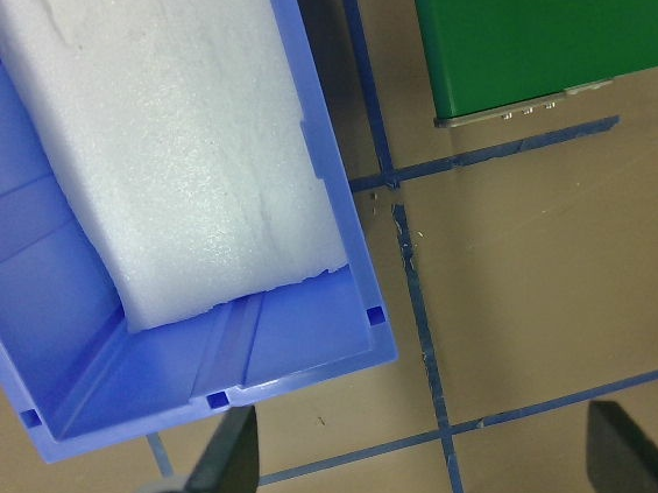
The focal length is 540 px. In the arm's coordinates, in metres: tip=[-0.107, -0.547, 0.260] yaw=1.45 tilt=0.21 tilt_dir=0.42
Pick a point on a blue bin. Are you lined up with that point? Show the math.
Blue bin: pixel (89, 386)
Going straight down, the gripper lands at: (373, 264)
Gap right in the picture ≈ -0.170 m
Gap up in the picture ≈ -0.084 m
Picture right, in the arm's axes = (cos(yaw), sin(yaw)) = (cos(1.45), sin(1.45)) = (0.121, 0.993)
Picture up, in the arm's axes = (-sin(yaw), cos(yaw)) = (-0.993, 0.121)
Move = gap right * picture right + gap up * picture up = -0.170 * (0.121, 0.993) + (-0.084) * (-0.993, 0.121) = (0.063, -0.179) m
Target = tip + move = (-0.107, -0.547) + (0.063, -0.179) = (-0.044, -0.726) m
Distance to move = sqrt(0.063^2 + (-0.179)^2) = 0.190 m
Lined up (within 0.02 m)? 0.190 >= 0.02, so no
